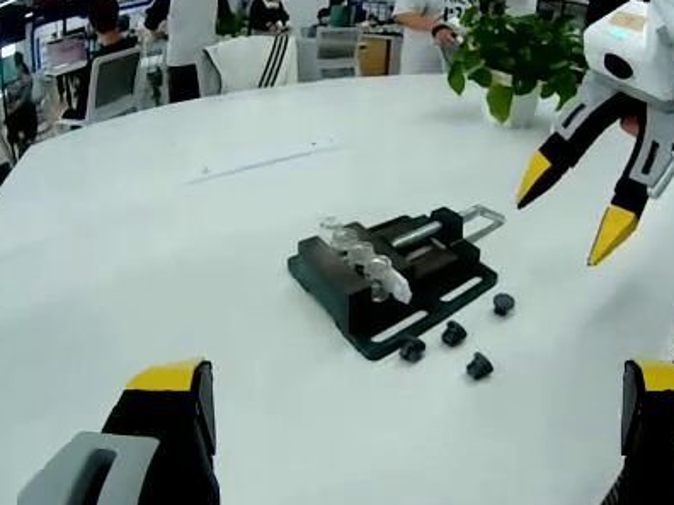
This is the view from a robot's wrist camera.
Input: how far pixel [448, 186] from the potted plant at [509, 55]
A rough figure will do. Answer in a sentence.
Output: They're about 420 millimeters apart.
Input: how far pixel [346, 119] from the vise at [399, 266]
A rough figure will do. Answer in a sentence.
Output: They're about 568 millimeters apart.
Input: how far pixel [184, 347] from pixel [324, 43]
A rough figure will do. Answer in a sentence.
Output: They're about 2883 millimeters apart.
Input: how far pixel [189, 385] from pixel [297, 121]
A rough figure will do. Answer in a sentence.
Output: They're about 721 millimeters apart.
